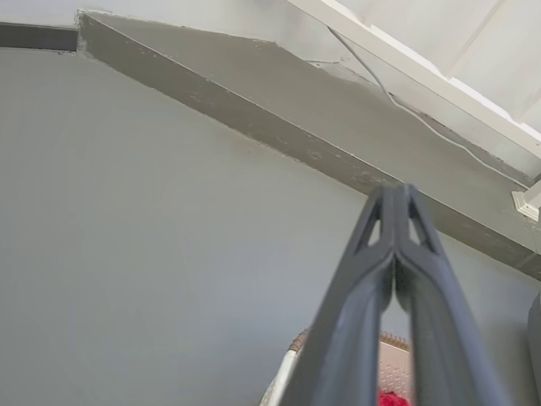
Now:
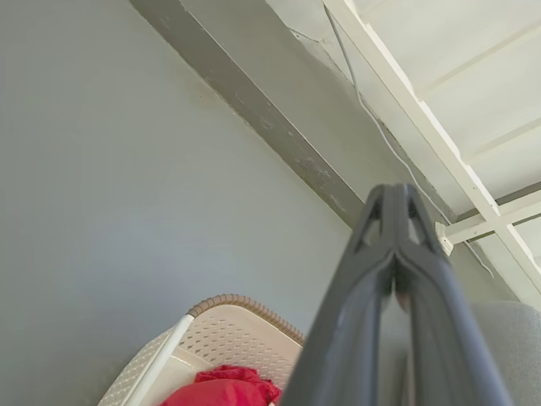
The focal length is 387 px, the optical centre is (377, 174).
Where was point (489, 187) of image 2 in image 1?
out of view
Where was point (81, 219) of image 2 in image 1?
[179, 293]
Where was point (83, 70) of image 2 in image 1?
[142, 164]
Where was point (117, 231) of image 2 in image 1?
[213, 294]
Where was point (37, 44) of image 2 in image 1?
[98, 157]
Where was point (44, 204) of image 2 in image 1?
[145, 289]
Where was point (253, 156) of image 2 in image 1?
[312, 188]
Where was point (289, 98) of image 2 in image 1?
[325, 124]
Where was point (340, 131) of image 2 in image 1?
[384, 136]
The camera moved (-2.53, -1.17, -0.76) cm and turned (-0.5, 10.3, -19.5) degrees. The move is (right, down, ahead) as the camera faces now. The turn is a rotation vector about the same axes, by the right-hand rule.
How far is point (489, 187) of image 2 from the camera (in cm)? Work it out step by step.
Match in image 1: out of view, so can't triangulate
Depth ≈ 124.2 cm
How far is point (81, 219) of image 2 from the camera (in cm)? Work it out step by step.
Match in image 1: (179, 293)
Lens distortion: too large to triangulate
Depth ≈ 44.8 cm
